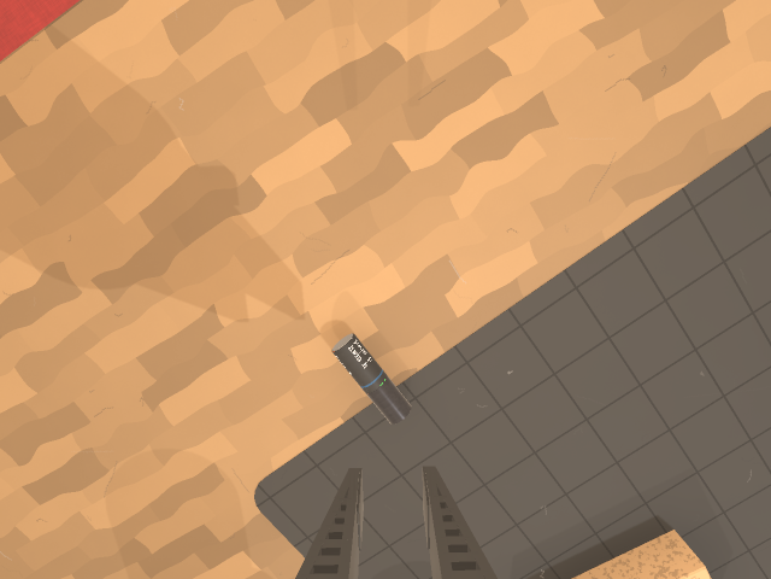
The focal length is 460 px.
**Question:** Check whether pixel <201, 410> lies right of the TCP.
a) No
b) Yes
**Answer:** a

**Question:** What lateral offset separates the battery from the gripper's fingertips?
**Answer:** Left by 9mm

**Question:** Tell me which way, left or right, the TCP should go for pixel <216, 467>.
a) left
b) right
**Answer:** a

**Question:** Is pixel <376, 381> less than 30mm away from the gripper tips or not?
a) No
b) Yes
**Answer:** a

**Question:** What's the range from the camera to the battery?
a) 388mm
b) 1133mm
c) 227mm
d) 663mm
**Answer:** c

